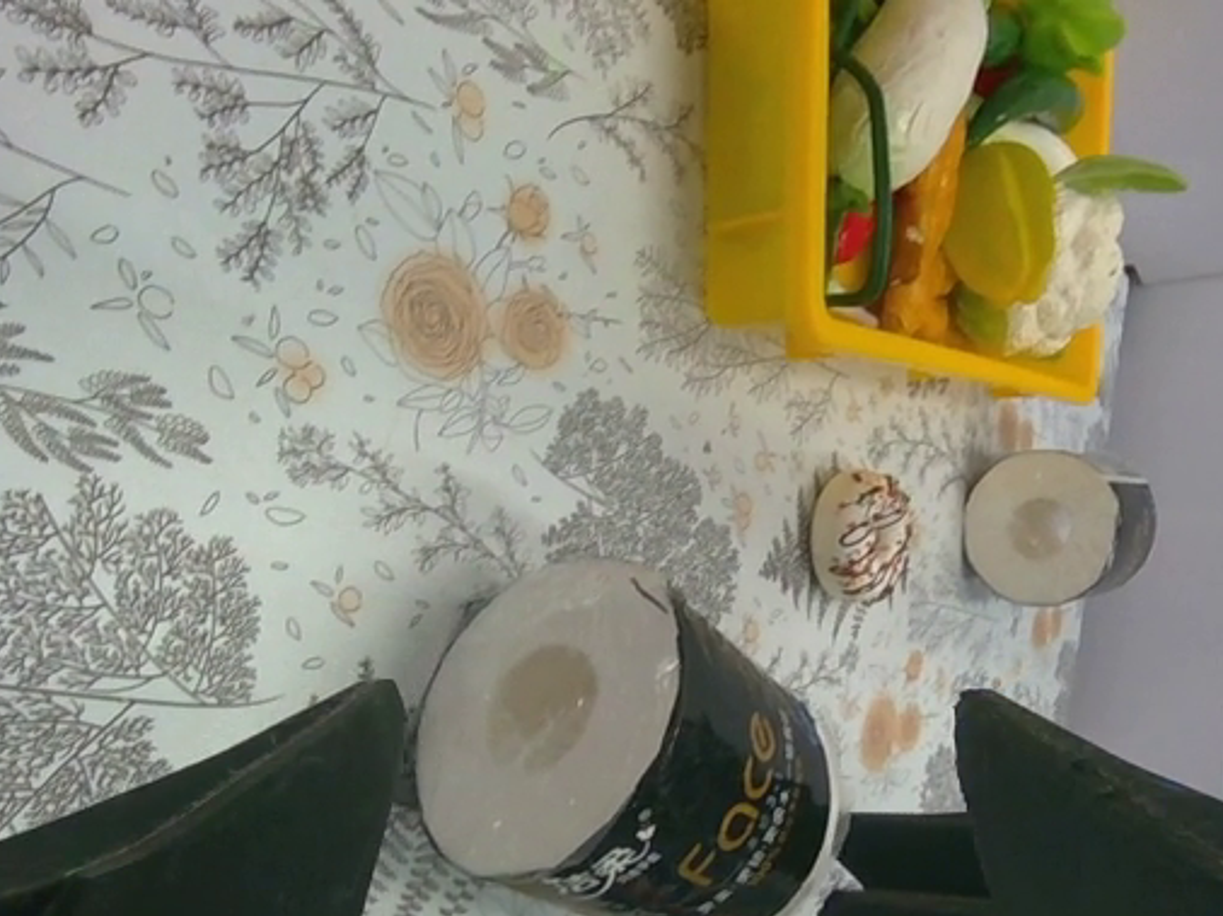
(1) Could a parallel gripper set to 20 centimeters close around the white roll at x=1059, y=525? Answer yes or no.
Solution: Yes.
(2) So how far away from us is the white roll at x=1059, y=525 in this picture? No need to be exact. Answer in a sentence.
Solution: In camera coordinates, the white roll at x=1059, y=525 has a depth of 59 centimeters.
